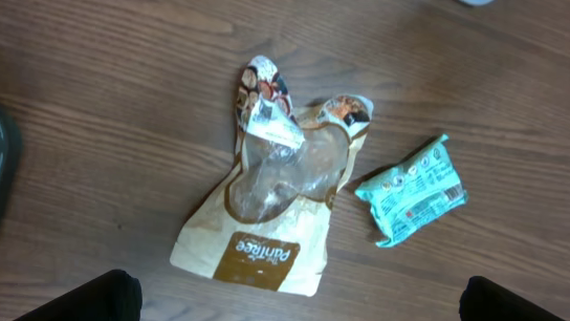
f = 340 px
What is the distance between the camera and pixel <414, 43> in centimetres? 36.5
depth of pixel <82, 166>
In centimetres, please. 32.6
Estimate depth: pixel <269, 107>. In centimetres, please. 29.3
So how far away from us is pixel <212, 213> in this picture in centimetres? 31.9
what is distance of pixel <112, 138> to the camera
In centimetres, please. 32.9
